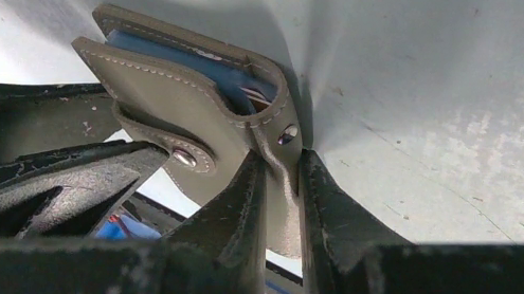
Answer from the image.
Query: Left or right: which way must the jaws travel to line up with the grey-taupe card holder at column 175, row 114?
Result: Left
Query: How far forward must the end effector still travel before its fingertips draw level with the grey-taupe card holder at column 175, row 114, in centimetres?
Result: 0.8 cm
